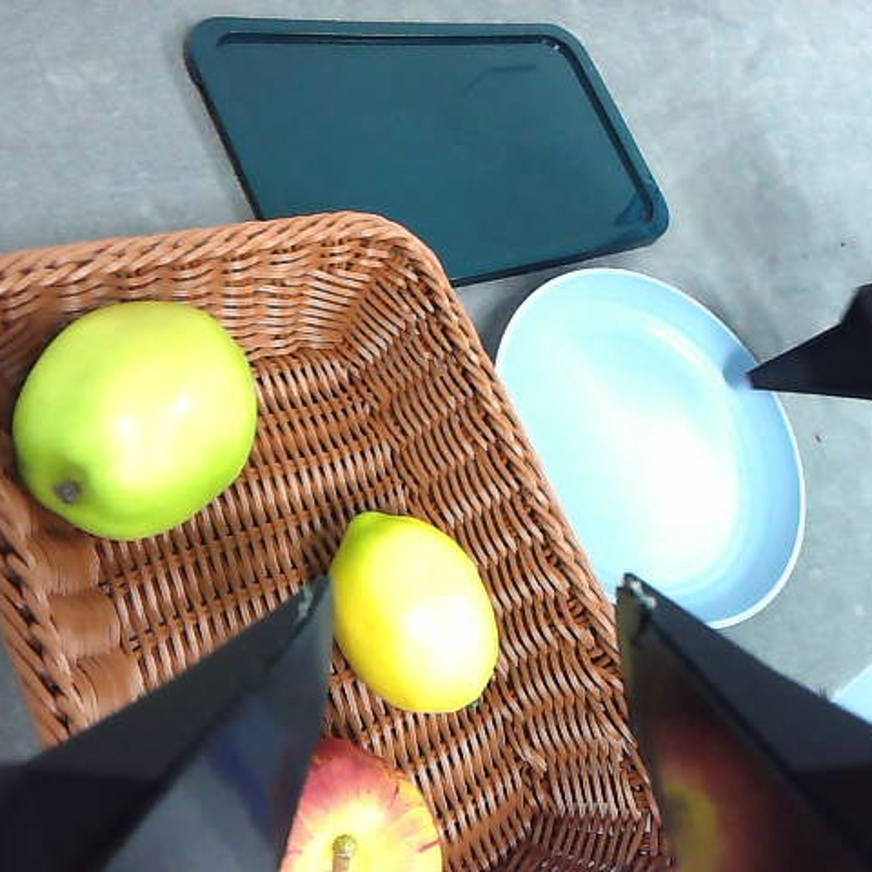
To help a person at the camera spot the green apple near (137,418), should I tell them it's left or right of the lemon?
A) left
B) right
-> A
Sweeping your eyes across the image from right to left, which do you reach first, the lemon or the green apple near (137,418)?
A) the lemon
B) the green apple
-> A
